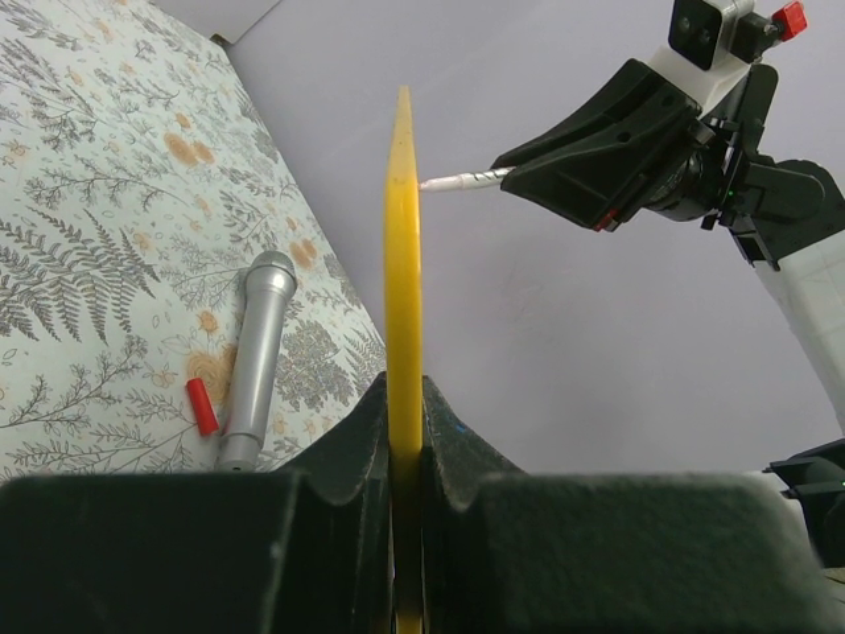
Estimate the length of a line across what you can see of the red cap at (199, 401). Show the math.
Actual size ≈ 4.2 cm
Edges: (192, 380), (211, 433)
Apparent size = √((211 - 192)² + (433 - 380)²) = 56 px
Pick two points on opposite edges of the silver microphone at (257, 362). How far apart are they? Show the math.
Actual size ≈ 3.2 cm
Edges: (235, 359), (276, 366)
Apparent size = √((276 - 235)² + (366 - 359)²) = 42 px
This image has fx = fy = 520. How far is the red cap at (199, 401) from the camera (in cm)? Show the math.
Distance = focal length · actual size / apparent size = 520 · 4.2 / 56 = 39.0 cm
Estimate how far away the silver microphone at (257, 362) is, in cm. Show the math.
Distance = focal length · actual size / apparent size = 520 · 3.2 / 42 = 39.6 cm
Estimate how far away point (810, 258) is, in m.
0.380
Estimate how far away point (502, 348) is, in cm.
74.1
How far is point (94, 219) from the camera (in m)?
0.373
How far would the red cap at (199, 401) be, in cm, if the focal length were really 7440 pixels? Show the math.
Distance = focal length · actual size / apparent size = 7440 · 4.2 / 56 = 558.0 cm
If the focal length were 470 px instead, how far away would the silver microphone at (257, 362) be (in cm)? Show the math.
Distance = focal length · actual size / apparent size = 470 · 3.2 / 42 = 35.8 cm
